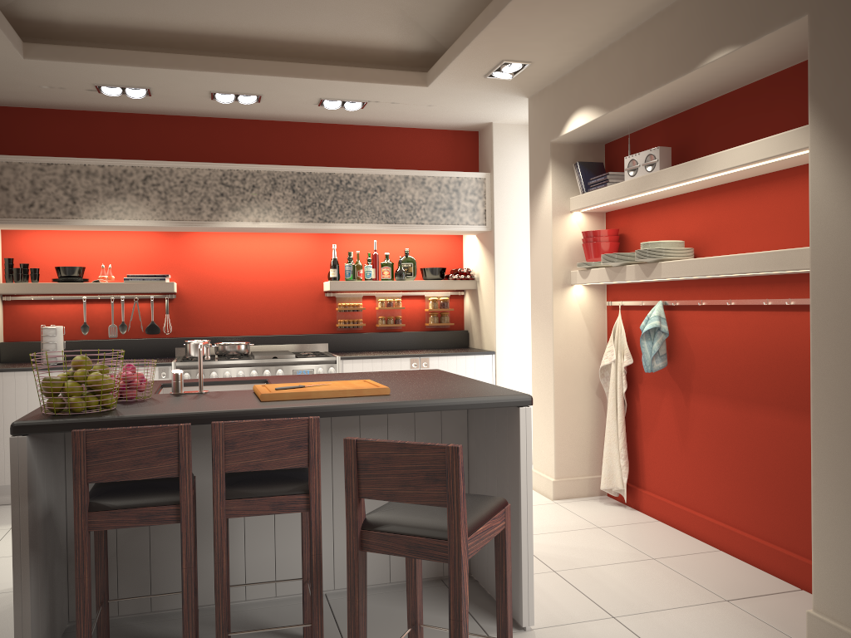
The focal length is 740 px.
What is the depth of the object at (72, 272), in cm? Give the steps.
Endpoints: (56, 271), (84, 271)
True size ≈ 23.6 cm
Apparent size = 84 - 56 = 28 px
Depth = focal length × true size / apparent size = 740 × 23.6 / 28 = 623.7 cm
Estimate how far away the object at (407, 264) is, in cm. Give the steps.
Endpoints: (407, 248), (406, 279)
True size ≈ 29.7 cm
Apparent size = √((407 - 406)² + (279 - 248)²) = 31 px
Depth = focal length × true size / apparent size = 740 × 29.7 / 31 = 709.0 cm
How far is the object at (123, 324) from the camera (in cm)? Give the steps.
Endpoints: (123, 297), (123, 334)
True size ≈ 32.0 cm
Apparent size = 334 - 297 = 37 px
Depth = focal length × true size / apparent size = 740 × 32.0 / 37 = 640.0 cm
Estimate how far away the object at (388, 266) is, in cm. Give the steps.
Endpoints: (387, 252), (387, 280)
True size ≈ 25.9 cm
Apparent size = 280 - 252 = 28 px
Depth = focal length × true size / apparent size = 740 × 25.9 / 28 = 684.5 cm
